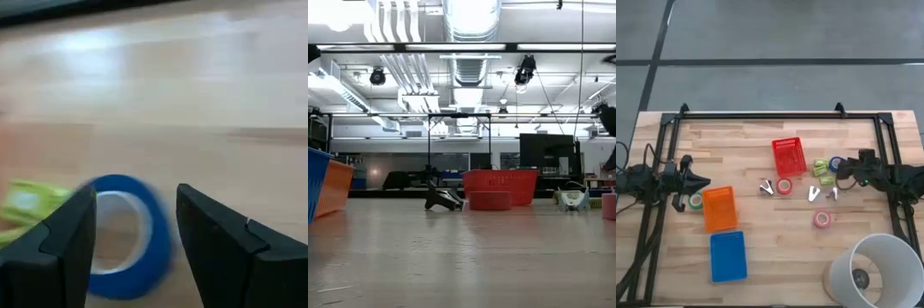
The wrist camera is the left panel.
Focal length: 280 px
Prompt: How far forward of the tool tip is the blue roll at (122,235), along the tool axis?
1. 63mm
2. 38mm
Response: 2.

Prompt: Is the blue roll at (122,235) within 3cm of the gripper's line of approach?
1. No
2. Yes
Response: 1.

